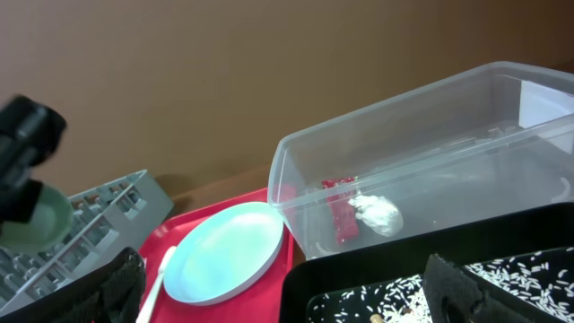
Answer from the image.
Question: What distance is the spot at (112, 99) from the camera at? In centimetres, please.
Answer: Depth: 61.3 centimetres.

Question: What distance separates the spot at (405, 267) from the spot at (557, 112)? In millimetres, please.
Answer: Estimated: 221 millimetres.

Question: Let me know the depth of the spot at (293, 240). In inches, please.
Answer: 14.6 inches or so.

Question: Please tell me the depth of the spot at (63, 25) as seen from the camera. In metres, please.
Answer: Somewhere near 0.555 metres.

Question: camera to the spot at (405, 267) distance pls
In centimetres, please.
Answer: 27.7 centimetres from the camera.

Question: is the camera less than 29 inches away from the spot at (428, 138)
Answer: Yes.

